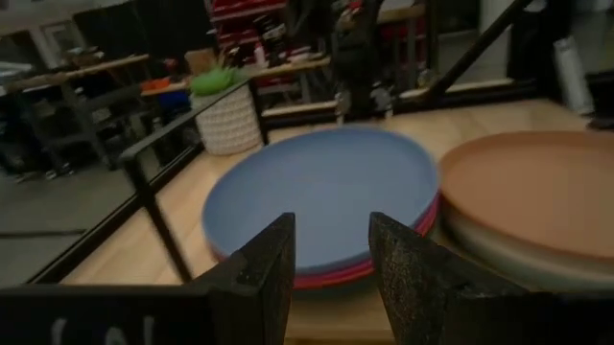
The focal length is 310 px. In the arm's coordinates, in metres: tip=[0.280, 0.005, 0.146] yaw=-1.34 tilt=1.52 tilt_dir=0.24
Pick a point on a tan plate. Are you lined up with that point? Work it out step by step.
Tan plate: pixel (528, 180)
Where the gripper would land, going straight down: below the image
Gap right in the image ≈ 0.194 m
Gap up in the image ≈ 0.187 m
Image right, in the arm's axes = (cos(yaw), sin(yaw)) = (cos(-1.34), sin(-1.34)) = (0.229, -0.973)
Image up, in the arm's axes = (-sin(yaw), cos(yaw)) = (0.973, 0.229)
Move = gap right * image right + gap up * image up = 0.194 * (0.229, -0.973) + 0.187 * (0.973, 0.229) = (0.226, -0.146) m
Target = tip + move = (0.280, 0.005) + (0.226, -0.146) = (0.506, -0.141) m
Distance to move = sqrt(0.226^2 + (-0.146)^2) = 0.269 m
Lined up (within 0.02 m)? 0.269 >= 0.02, so no
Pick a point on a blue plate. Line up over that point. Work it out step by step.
Blue plate: pixel (333, 175)
Where the gripper would land, going straight down: below the image
Gap right in the image ≈ 0.003 m
Gap up in the image ≈ 0.210 m
Image right, in the arm's axes = (cos(yaw), sin(yaw)) = (cos(-1.34), sin(-1.34)) = (0.229, -0.973)
Image up, in the arm's axes = (-sin(yaw), cos(yaw)) = (0.973, 0.229)
Move = gap right * image right + gap up * image up = 0.003 * (0.229, -0.973) + 0.210 * (0.973, 0.229) = (0.205, 0.045) m
Target = tip + move = (0.280, 0.005) + (0.205, 0.045) = (0.485, 0.050) m
Distance to move = sqrt(0.205^2 + 0.045^2) = 0.210 m
Lined up to begin with (within 0.02 m)? 0.210 >= 0.02, so no
